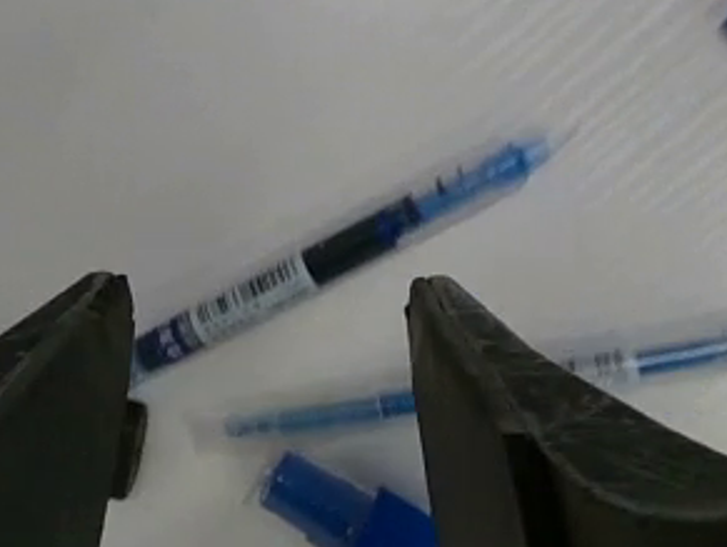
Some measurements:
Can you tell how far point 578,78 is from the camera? 21.1 centimeters
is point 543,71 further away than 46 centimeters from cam No
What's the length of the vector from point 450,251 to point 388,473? 5.4 centimeters
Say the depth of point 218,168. 22.1 centimeters
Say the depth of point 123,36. 21.8 centimeters
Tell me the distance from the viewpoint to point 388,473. 23.0 centimeters
